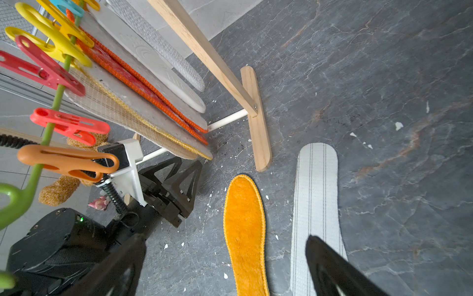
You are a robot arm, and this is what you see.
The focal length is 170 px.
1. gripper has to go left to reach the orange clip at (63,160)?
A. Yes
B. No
A. Yes
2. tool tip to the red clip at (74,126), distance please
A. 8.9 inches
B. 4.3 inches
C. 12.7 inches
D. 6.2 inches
D. 6.2 inches
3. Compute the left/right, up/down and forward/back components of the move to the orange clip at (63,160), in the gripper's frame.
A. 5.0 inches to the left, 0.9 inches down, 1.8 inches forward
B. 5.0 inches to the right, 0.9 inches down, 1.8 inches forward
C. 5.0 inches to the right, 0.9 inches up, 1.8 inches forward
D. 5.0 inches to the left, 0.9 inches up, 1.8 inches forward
D. 5.0 inches to the left, 0.9 inches up, 1.8 inches forward
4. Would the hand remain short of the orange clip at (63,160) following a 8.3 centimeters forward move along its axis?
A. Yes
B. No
B. No
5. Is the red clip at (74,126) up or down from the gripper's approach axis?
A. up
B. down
A. up
